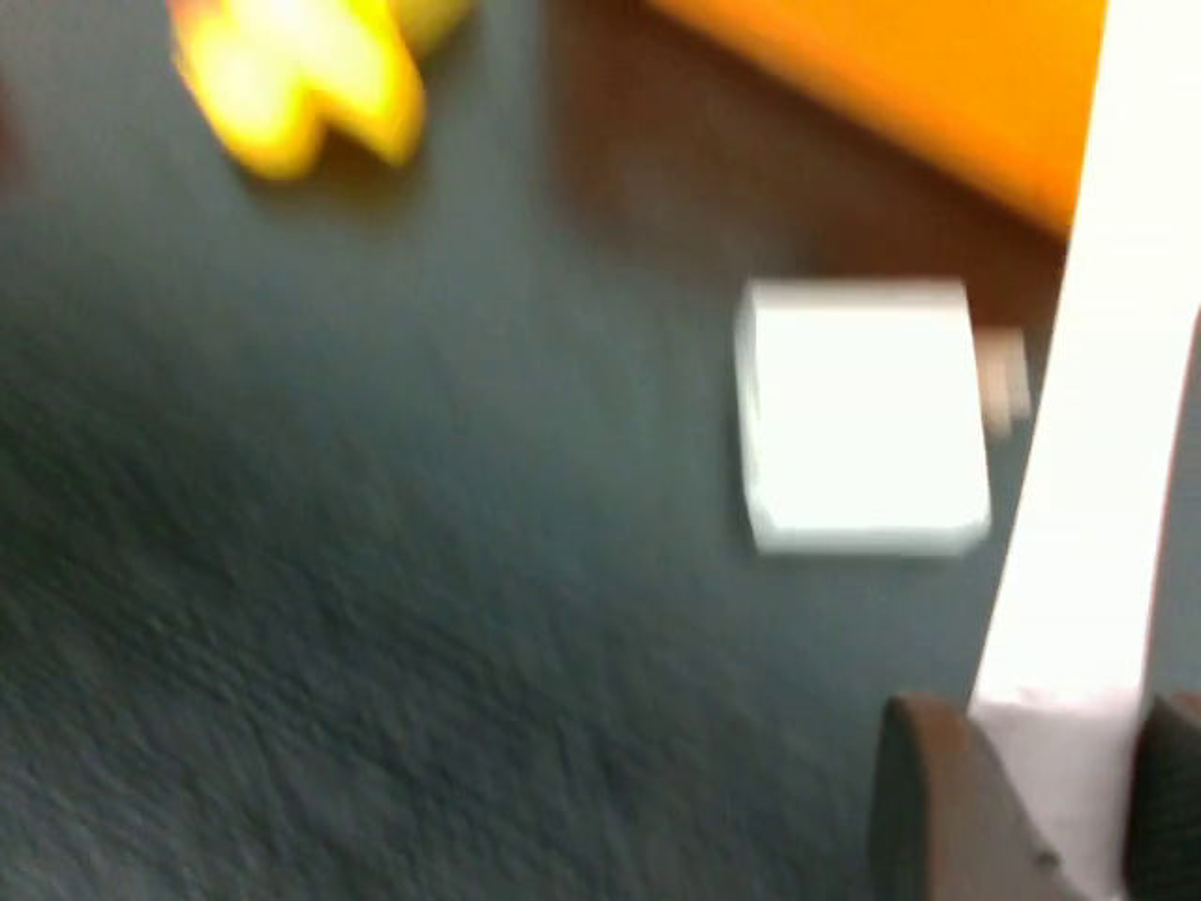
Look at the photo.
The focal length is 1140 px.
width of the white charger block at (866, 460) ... 0.060 m
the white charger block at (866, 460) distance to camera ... 0.276 m
